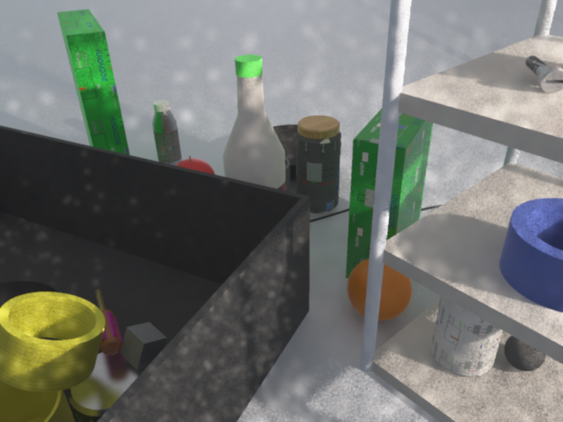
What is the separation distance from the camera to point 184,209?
0.652 m

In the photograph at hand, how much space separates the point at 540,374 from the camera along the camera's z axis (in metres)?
0.534

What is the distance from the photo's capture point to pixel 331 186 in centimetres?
81.8

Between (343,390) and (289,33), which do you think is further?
(289,33)

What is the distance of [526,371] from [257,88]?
42.2 cm

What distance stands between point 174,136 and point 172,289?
380 mm

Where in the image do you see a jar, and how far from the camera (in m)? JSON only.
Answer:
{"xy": [319, 162], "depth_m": 0.787}

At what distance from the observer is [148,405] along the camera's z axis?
359 millimetres

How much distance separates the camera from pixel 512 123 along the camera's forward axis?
1.105 ft

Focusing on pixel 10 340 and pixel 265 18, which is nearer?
pixel 10 340

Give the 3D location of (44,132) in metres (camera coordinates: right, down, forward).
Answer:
(-0.548, -0.182, 1.170)

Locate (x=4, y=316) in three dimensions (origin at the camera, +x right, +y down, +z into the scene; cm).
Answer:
(-24.7, 9.4, 45.0)

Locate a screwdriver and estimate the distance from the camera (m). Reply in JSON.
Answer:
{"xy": [110, 330], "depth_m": 0.532}

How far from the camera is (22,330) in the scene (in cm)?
49.7

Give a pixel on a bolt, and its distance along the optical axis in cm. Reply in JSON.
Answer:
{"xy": [546, 74], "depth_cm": 37.6}

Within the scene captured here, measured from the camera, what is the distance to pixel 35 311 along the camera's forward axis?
499 mm

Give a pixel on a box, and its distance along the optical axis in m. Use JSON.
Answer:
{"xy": [93, 79], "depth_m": 0.748}

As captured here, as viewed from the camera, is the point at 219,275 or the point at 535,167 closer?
the point at 219,275

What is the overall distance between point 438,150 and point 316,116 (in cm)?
34.9

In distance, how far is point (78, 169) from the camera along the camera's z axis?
71.2cm

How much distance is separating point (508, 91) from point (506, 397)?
31.1 cm
